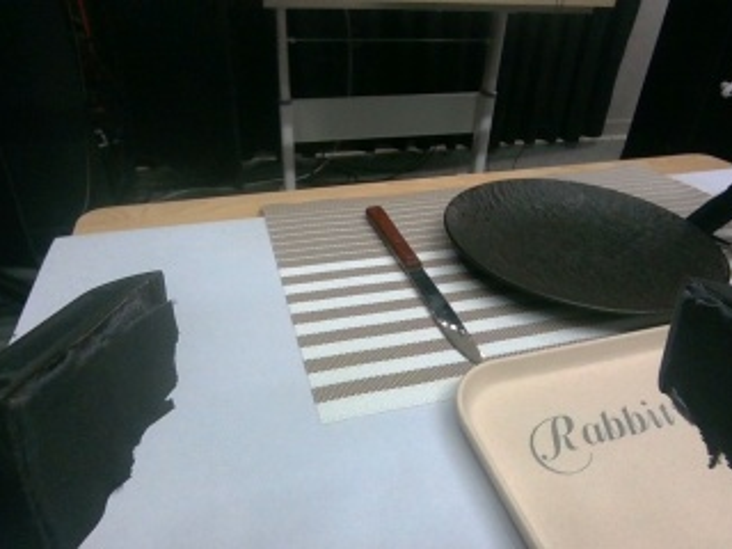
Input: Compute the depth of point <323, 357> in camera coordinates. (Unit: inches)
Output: 11.5 in
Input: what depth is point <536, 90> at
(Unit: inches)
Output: 94.8 in
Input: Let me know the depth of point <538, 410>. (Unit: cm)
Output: 25.8 cm
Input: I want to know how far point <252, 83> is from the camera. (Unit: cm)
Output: 203.1 cm
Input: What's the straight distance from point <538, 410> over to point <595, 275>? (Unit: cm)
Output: 14.5 cm
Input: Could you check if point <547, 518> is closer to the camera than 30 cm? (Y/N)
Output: Y
